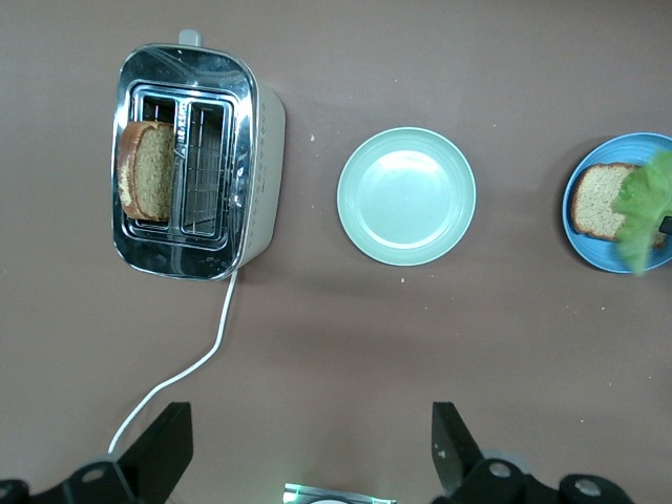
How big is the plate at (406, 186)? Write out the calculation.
Physical size ~ 19.9 cm
Edges: (337, 196), (476, 196)
Size in pixels = 476 - 337 = 139 px
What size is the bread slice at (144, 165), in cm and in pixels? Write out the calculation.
Physical size ~ 9.9 cm
Edges: (143, 218), (146, 120)
Size in pixels = sqrt((146 - 143)**2 + (218 - 120)**2) = 98 px
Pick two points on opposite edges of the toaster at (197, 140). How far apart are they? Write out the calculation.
Physical size ~ 24.4 cm
Edges: (189, 279), (204, 48)
Size in pixels = sqrt((204 - 189)**2 + (279 - 48)**2) = 231 px
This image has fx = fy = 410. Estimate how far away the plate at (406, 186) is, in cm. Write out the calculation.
Depth = focal length * physical size / size in pixels = 410 * 19.9 / 139 = 58.7 cm
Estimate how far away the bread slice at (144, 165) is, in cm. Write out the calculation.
Depth = focal length * physical size / size in pixels = 410 * 9.9 / 98 = 41.4 cm
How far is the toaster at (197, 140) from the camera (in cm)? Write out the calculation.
Depth = focal length * physical size / size in pixels = 410 * 24.4 / 231 = 43.3 cm
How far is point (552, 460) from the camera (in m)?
0.68
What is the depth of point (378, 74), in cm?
57.7
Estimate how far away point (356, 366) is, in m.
0.66
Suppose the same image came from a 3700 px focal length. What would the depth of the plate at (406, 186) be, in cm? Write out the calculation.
Depth = focal length * physical size / size in pixels = 3700 * 19.9 / 139 = 529.7 cm
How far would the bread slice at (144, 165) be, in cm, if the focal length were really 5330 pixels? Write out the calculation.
Depth = focal length * physical size / size in pixels = 5330 * 9.9 / 98 = 538.4 cm
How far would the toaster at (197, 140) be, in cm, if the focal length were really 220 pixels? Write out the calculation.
Depth = focal length * physical size / size in pixels = 220 * 24.4 / 231 = 23.2 cm
